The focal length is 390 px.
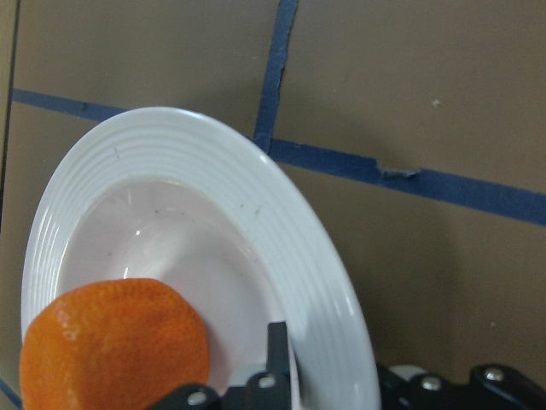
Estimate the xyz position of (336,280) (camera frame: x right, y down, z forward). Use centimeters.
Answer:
(1.7, 2.3, 11.8)

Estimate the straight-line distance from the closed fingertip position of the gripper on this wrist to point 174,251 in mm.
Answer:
76

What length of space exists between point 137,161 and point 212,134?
0.04 metres

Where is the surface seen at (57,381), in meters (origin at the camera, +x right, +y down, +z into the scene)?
(-0.079, 0.064, 0.141)

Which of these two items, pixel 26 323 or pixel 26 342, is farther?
pixel 26 323

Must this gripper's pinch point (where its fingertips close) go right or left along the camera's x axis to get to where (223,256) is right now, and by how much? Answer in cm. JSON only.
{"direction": "left", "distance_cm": 3.4}

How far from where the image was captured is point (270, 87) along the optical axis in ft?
0.57

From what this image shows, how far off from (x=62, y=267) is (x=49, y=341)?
67 mm

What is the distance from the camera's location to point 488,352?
131 millimetres

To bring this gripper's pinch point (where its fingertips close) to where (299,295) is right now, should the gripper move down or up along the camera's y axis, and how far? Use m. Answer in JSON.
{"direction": "up", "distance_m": 0.030}

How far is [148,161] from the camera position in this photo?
0.16 metres

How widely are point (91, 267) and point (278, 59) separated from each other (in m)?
0.14

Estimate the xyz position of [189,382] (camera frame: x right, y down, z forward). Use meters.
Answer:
(-0.038, 0.077, 0.168)

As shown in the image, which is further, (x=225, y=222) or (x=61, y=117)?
(x=61, y=117)

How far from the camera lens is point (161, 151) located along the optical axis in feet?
0.51

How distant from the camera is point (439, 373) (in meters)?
0.14

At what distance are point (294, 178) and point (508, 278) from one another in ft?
0.28

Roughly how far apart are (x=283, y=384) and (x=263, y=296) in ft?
0.18

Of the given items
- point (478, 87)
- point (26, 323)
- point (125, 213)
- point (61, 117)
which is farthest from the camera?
point (61, 117)

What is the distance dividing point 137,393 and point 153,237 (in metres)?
0.07

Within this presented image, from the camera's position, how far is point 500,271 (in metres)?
0.13

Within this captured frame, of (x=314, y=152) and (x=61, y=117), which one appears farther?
(x=61, y=117)

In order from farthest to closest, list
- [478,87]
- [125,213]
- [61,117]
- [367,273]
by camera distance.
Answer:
[61,117], [125,213], [367,273], [478,87]

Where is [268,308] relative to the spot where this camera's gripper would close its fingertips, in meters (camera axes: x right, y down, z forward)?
(-0.015, -0.016, 0.002)

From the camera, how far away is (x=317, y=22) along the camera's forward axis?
16.1 centimetres

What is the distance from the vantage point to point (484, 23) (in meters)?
0.13

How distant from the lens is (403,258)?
14.5cm
